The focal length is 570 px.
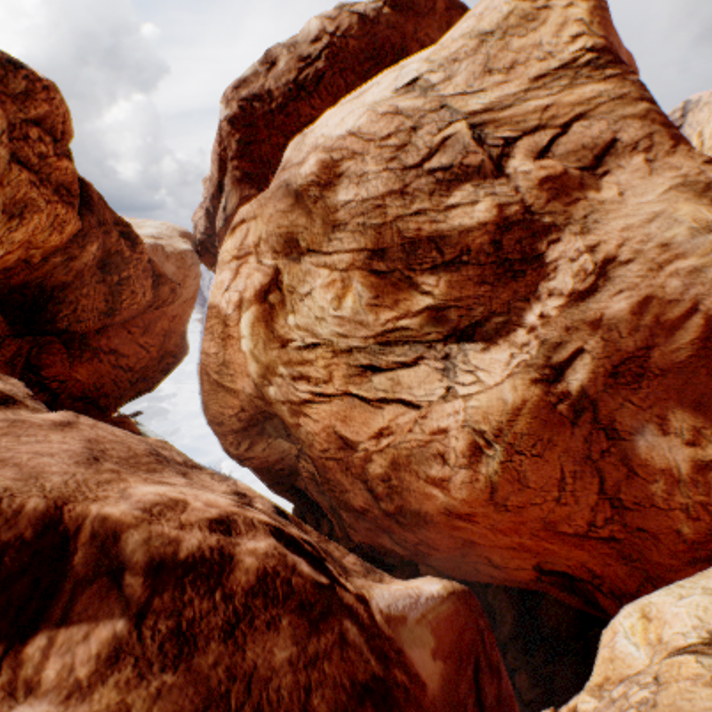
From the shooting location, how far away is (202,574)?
5.02m

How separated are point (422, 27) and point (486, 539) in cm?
4356

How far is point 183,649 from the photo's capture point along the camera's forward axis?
439 centimetres

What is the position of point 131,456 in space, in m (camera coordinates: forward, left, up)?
(7.15, 3.01, -1.34)

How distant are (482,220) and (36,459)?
2047cm

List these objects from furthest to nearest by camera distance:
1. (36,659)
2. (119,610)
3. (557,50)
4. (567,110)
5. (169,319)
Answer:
(169,319) → (557,50) → (567,110) → (119,610) → (36,659)

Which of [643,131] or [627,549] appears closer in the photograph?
[627,549]

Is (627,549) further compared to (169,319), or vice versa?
(169,319)

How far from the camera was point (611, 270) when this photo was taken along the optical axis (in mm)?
21911

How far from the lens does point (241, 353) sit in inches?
1028

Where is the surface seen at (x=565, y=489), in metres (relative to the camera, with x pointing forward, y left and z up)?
(21.04, -7.22, -4.80)

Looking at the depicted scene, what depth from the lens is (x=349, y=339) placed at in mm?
24291

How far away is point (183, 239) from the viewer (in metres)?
51.4

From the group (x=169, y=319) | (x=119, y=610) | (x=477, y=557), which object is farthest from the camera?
(x=169, y=319)

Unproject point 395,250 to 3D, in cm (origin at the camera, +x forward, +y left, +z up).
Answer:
(2456, -147, 433)

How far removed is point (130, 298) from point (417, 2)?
34.3 m

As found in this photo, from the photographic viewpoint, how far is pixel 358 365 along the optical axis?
2394cm

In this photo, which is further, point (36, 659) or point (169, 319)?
point (169, 319)

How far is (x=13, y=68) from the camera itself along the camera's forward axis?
91.2 feet

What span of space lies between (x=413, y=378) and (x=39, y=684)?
19.9 m

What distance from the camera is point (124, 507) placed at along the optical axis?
16.8 ft

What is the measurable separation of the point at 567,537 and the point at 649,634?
534cm

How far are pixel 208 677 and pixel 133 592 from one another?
949mm
